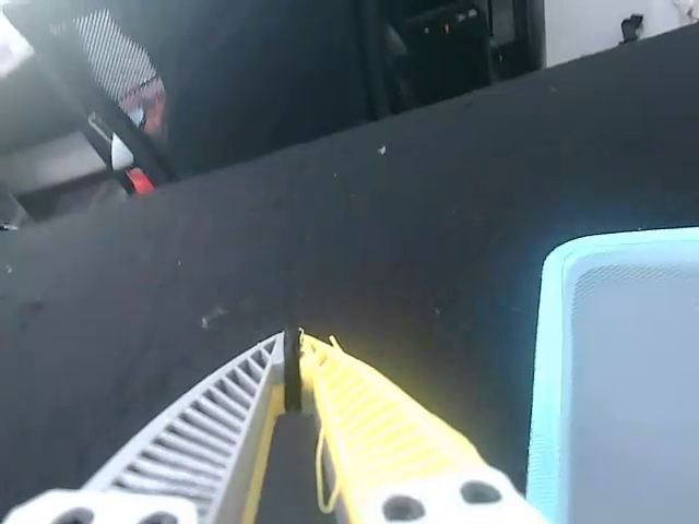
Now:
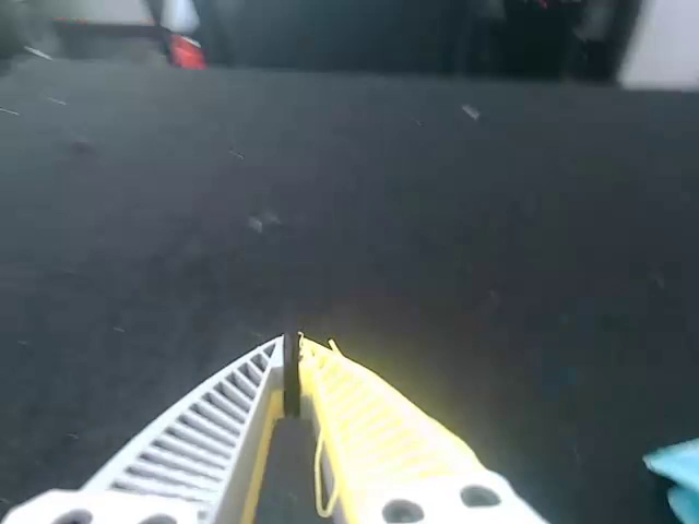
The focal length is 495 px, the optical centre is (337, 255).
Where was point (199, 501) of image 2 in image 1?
on the gripper
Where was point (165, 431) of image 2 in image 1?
on the gripper
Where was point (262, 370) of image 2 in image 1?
on the gripper
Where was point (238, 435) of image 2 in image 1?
on the gripper
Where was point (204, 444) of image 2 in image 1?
on the gripper
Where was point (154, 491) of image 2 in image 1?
on the gripper
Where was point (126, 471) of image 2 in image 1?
on the gripper
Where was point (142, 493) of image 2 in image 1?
on the gripper
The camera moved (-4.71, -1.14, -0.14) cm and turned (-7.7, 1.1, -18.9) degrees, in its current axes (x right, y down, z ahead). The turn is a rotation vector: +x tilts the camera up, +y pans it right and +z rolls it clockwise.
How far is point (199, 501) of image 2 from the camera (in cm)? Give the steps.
Same point in image 1: it moves with the camera, so can't triangulate
Depth by eye: about 7.7 cm
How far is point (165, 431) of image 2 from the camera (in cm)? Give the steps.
Same point in image 1: it moves with the camera, so can't triangulate
Depth by eye: about 9.3 cm
